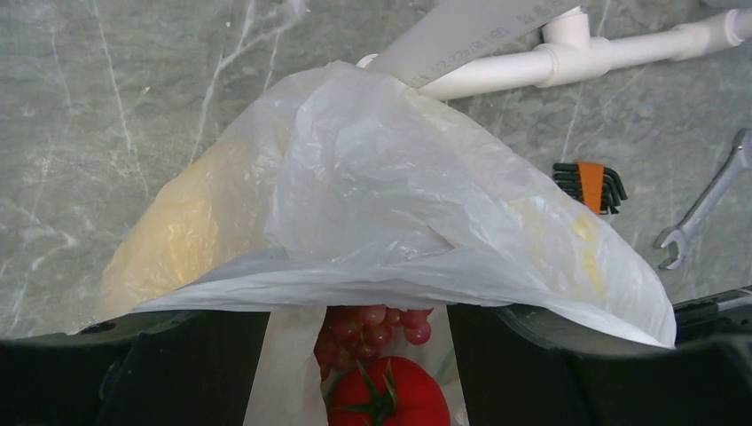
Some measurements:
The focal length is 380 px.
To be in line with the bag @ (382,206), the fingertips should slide 0.9 centimeters right.
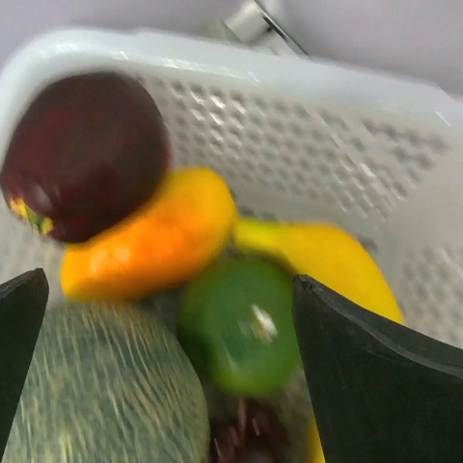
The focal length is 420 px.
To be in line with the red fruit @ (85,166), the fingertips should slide 3.6 centimeters left.
